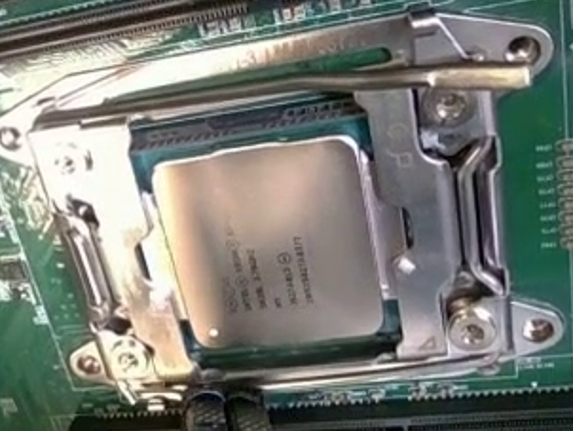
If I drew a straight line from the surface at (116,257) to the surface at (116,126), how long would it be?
The surface at (116,126) lies at a distance from the surface at (116,257) of about 0.028 m.
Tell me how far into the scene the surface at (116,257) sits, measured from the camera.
Looking through the camera, the surface at (116,257) is about 0.147 m away.
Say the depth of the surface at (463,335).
The surface at (463,335) has a depth from the camera of 0.151 m.
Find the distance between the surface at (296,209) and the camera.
The camera is separated from the surface at (296,209) by 0.139 m.
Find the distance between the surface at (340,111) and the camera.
The surface at (340,111) is at a depth of 0.133 m.
